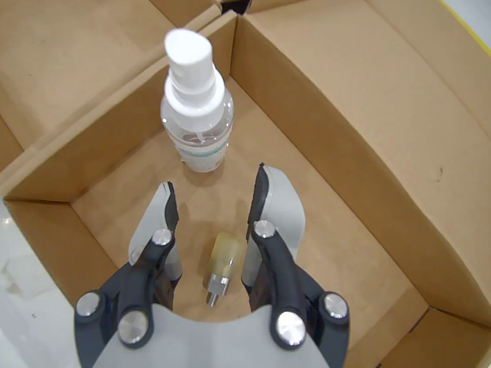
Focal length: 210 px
Input: Would the small fitting make it through a 0.99 cm-wide passage? Write 1 for yes and 0 for no.
Output: 0
Input: What's the overall length of the small fitting? In cm, please. Round it. Leave out the unit.
Output: 6
Input: Give me the depth of the small fitting. In cm, please. Round it. Leave out the unit.
Output: 17
